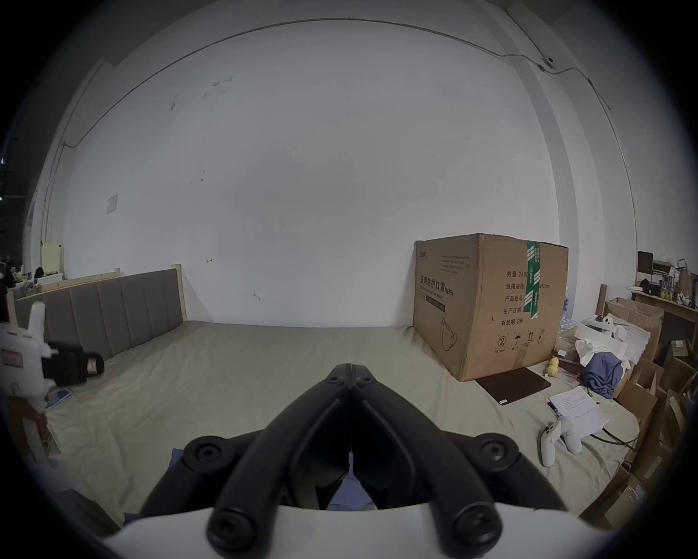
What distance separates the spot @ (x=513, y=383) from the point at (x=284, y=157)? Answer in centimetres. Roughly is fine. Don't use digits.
one hundred fifty-four centimetres

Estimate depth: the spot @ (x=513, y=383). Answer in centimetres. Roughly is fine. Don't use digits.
fifty-one centimetres

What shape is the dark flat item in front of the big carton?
Flat and rectangular.

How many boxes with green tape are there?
There is one box with green tape.

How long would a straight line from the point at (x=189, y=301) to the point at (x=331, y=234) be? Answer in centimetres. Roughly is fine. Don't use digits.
one hundred seven centimetres

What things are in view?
Cardboard boxes, a bed, a padded grey headboard, papers, a white controller, blue cloth and a black gripper.

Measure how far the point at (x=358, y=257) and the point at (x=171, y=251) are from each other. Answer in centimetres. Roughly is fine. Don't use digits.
one hundred thirty centimetres

